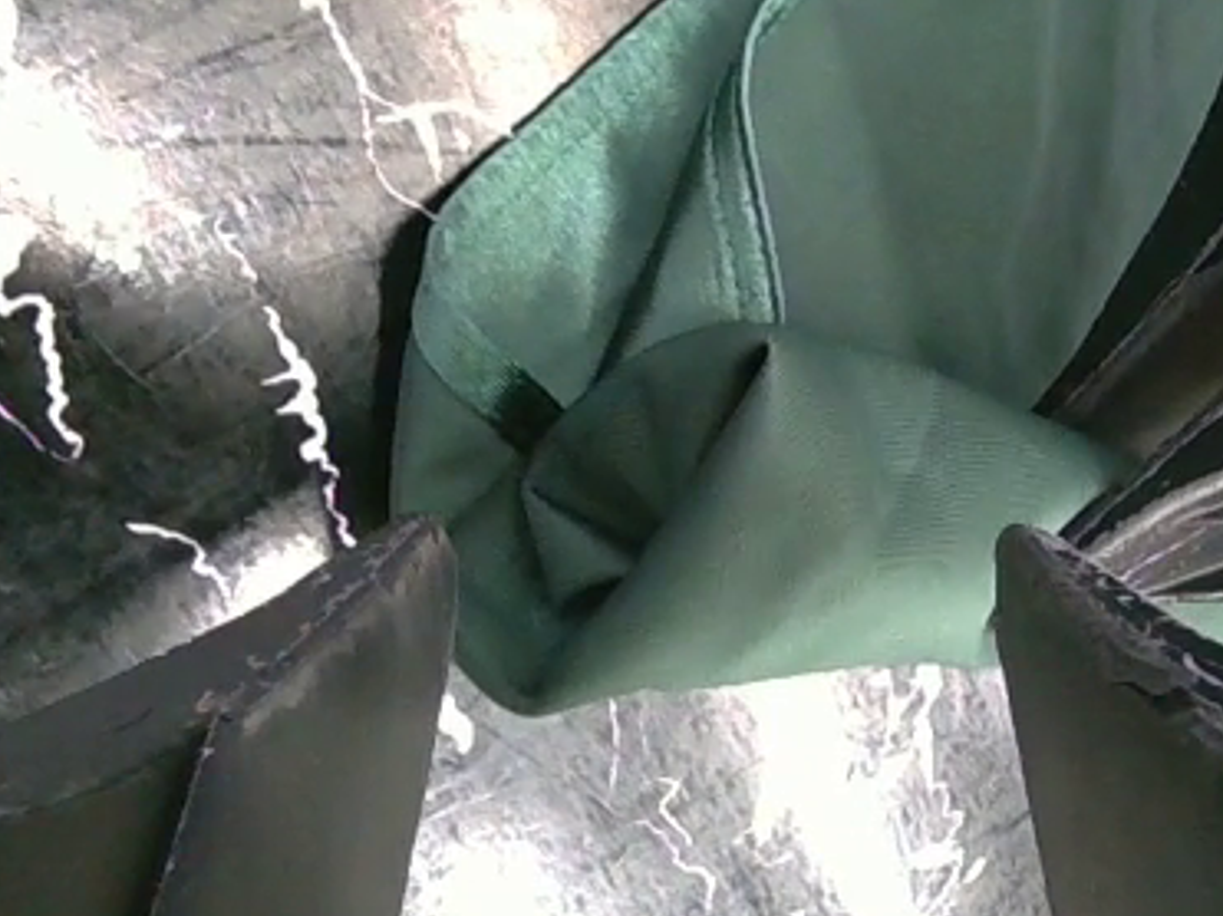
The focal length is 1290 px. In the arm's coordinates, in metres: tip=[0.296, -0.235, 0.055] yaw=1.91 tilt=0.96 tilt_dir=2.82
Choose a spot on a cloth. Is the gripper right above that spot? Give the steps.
Cloth: at (845, 261)
Spot straight below the gripper: (560, 497)
Error right in the image ≈ 0.062 m
Error up in the image ≈ 0.030 m
Image right, in the arm's axes = (cos(yaw), sin(yaw)) = (cos(1.91), sin(1.91)) = (-0.333, 0.943)
Image up, in the arm's axes = (-sin(yaw), cos(yaw)) = (-0.943, -0.333)
Move = error right × image right + error up × image up = 0.062 × (-0.333, 0.943) + 0.030 × (-0.943, -0.333) = (-0.049, 0.048) m
Goal = tip + move = (0.296, -0.235) + (-0.049, 0.048) = (0.247, -0.187) m
Length of the move = √((-0.049)² + 0.048²) = 0.069 m
Lined up (within 0.02 m)? 0.069 ≥ 0.02, so no
